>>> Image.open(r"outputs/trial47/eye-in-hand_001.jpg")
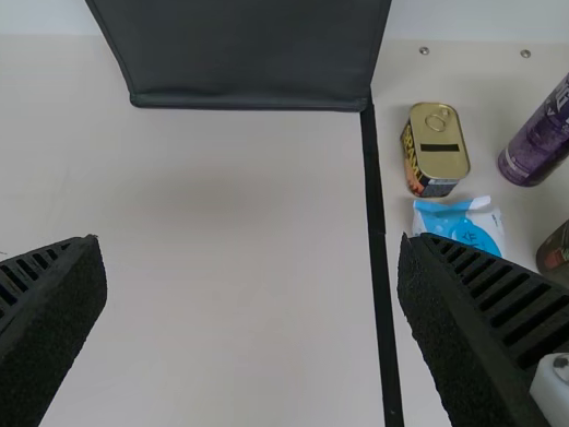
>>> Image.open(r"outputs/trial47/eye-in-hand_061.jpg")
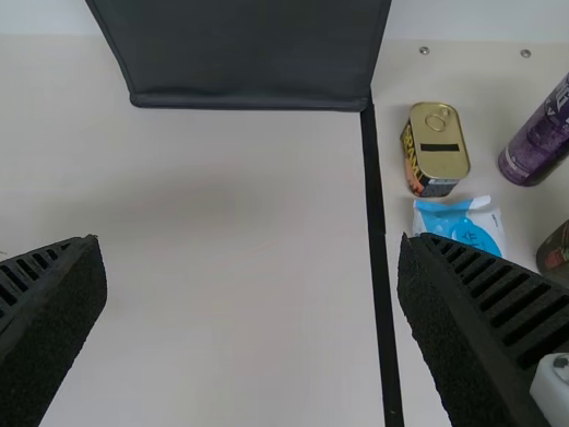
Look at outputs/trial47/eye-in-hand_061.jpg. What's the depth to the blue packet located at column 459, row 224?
42.2 cm or so.
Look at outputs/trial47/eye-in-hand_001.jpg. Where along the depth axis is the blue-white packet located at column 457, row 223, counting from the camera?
Maybe 42.3 cm.
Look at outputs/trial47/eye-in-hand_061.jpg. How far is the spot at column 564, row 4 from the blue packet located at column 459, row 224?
36.4 cm
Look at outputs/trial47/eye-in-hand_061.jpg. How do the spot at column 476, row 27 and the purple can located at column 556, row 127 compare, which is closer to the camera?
The purple can located at column 556, row 127 is closest.
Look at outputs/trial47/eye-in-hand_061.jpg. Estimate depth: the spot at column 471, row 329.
The depth is 7.7 cm.
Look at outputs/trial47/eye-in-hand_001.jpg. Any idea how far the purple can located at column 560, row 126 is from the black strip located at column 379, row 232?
20.2 cm or so.
